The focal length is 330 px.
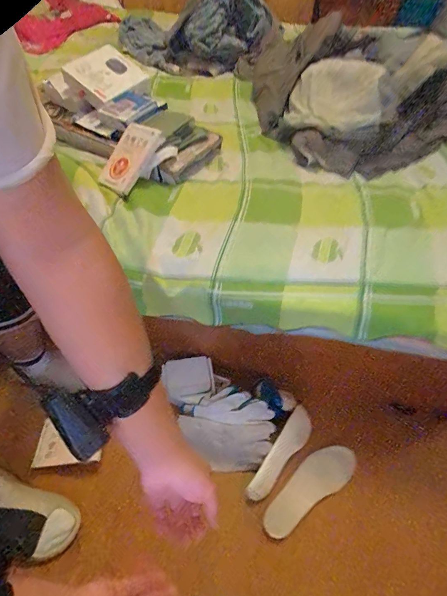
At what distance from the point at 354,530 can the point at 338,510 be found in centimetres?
4.6

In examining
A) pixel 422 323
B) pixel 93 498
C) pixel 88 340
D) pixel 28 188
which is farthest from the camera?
pixel 93 498

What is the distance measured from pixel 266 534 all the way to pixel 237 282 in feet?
1.864

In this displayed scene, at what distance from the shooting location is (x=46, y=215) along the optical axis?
284 mm

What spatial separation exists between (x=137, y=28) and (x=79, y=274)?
139.5 cm

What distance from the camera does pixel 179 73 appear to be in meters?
1.125

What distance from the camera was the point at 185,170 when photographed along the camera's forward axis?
80.5cm

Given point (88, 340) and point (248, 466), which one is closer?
point (88, 340)

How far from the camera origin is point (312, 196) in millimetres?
735

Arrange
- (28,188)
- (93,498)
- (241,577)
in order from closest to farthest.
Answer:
(28,188) → (241,577) → (93,498)

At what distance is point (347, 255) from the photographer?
0.665 meters

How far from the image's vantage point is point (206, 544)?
0.735 meters

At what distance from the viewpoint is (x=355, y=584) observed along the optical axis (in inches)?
26.62

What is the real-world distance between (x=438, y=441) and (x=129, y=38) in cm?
163.6

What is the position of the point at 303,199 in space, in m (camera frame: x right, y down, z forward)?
(0.184, -0.226, 0.749)

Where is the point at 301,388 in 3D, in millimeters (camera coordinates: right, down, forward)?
(192, 222, 805)

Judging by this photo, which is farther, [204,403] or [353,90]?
[204,403]

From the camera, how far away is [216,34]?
108.1 cm

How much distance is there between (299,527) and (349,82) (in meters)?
0.969

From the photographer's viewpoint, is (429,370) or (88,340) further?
(429,370)

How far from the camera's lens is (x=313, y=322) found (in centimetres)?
66.6

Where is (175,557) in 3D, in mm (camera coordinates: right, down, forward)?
(-103, 562, 724)

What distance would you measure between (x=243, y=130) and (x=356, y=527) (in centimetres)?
103.8
